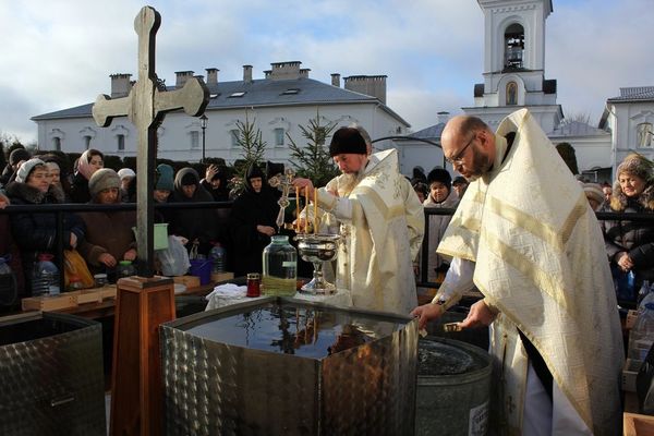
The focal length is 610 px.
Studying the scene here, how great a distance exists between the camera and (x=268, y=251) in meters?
3.41

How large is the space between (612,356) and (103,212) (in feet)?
11.4

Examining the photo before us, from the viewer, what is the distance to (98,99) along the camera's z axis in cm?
267

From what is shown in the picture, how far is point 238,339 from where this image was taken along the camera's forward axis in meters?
1.80

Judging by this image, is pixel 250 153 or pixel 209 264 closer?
pixel 209 264

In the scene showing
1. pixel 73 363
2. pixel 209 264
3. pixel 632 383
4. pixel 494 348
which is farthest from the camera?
pixel 209 264

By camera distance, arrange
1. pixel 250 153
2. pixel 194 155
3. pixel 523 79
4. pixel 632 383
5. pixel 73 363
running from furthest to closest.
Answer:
pixel 194 155 > pixel 523 79 > pixel 250 153 > pixel 632 383 > pixel 73 363

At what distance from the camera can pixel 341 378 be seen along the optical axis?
1.45 m

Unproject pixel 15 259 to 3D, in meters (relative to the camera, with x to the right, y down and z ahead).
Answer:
(-2.03, 0.27, 3.99)

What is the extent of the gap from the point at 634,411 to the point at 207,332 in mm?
1686

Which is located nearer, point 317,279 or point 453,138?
point 453,138

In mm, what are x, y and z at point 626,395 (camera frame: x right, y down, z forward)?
(1251, 740, 2553)

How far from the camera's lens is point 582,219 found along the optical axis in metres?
2.65

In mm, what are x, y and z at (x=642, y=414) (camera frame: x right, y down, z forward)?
(1023, 638, 1979)

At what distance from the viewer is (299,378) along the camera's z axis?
1.42 metres

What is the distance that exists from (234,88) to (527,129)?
47.6m

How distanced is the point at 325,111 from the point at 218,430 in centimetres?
4267

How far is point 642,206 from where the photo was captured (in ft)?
15.4

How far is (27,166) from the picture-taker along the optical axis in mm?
4434

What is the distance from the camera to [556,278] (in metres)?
2.55

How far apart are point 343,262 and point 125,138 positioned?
161ft

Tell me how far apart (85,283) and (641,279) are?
4018 mm

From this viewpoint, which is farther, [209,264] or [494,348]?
[209,264]
